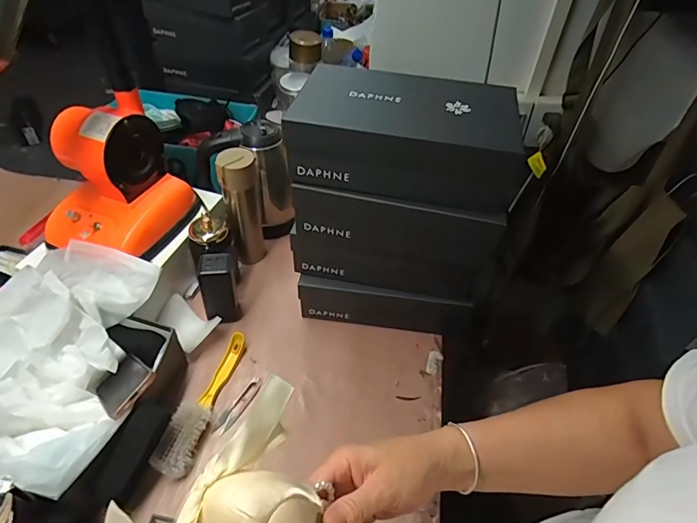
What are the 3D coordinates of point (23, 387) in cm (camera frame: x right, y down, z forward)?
(-43.4, 16.8, 58.5)

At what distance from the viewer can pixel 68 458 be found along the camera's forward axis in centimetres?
51.9

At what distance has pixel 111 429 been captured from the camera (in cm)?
56.1

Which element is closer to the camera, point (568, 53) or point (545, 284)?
point (568, 53)

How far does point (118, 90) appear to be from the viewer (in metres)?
0.67

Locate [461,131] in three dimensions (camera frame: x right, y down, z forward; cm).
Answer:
(15.9, -18.4, 61.9)

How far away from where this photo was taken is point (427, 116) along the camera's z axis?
0.60 meters

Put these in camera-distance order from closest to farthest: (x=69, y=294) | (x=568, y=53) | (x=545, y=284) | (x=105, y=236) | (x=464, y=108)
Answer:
(x=464, y=108) < (x=69, y=294) < (x=105, y=236) < (x=568, y=53) < (x=545, y=284)

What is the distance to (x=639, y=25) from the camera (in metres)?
0.64

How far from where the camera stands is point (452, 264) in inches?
26.06

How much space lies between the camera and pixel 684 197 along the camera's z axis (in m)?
0.84

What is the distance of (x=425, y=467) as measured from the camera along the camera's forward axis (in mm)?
345

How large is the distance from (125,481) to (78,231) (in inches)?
15.40

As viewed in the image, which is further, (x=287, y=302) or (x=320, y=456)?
(x=287, y=302)

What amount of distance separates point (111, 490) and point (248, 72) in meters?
1.02

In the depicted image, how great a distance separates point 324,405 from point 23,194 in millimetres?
915

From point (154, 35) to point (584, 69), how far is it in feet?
3.46

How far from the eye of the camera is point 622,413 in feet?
1.21

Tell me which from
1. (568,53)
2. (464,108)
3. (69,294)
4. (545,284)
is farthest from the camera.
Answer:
(545,284)

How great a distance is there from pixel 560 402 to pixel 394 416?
339mm

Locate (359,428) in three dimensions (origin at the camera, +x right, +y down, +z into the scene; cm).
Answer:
(1.7, 26.0, 68.1)

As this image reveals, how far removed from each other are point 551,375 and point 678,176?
0.51 meters

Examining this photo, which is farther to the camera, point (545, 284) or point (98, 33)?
point (545, 284)
